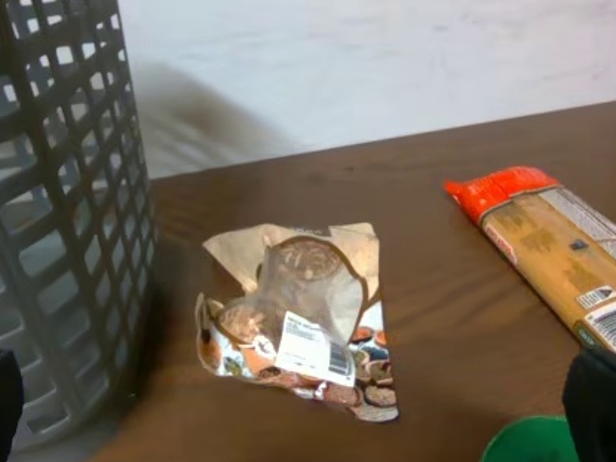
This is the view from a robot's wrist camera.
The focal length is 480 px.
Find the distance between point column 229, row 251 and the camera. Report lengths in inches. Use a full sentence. The depth of point column 229, row 251 is 15.8 in.
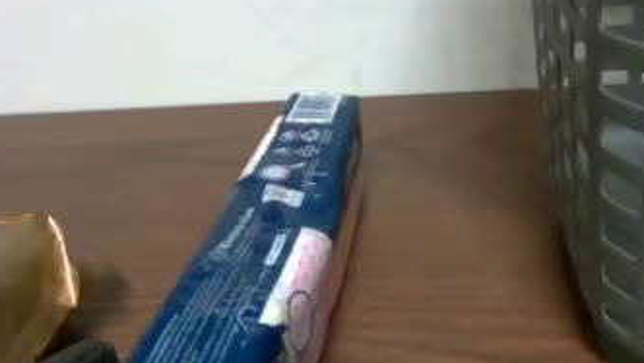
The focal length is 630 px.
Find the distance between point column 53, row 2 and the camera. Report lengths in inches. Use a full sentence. The depth of point column 53, row 2 is 25.0 in.
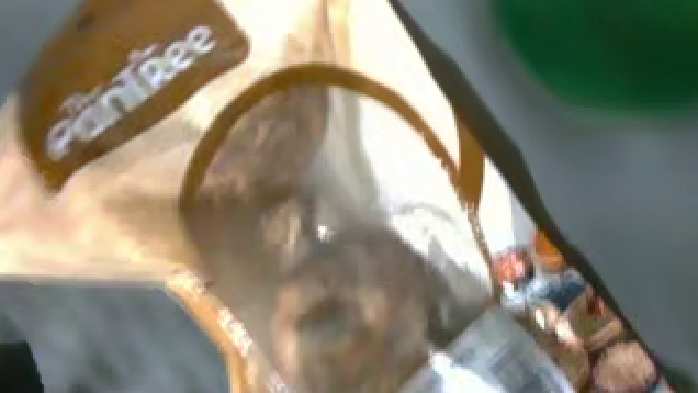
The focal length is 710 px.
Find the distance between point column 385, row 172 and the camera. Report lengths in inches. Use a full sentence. The depth of point column 385, row 172 is 7.8 in.
